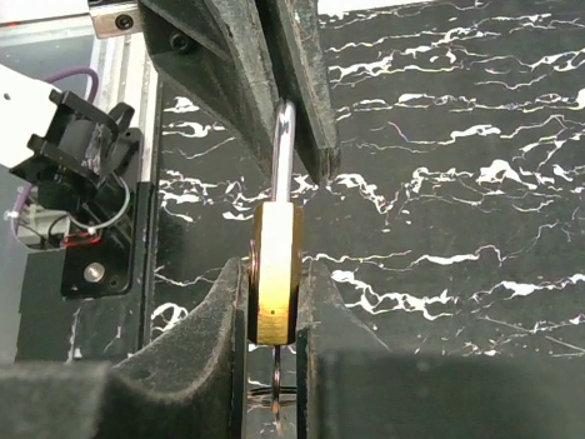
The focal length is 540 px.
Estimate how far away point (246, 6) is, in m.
0.13
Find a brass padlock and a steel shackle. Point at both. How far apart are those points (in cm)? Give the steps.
Brass padlock: at (275, 267), depth ≈ 12.0 cm
Steel shackle: at (283, 145), depth ≈ 13.1 cm
Gap across the image ≈ 2.8 cm
Depth gap = 13.1 - 12.0 = 1.1 cm
Distance = sqrt(gap across the image^2 + depth gap^2) = sqrt(2.8^2 + 1.1^2) = 3.0 cm
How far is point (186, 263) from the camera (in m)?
0.54
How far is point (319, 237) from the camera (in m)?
0.54
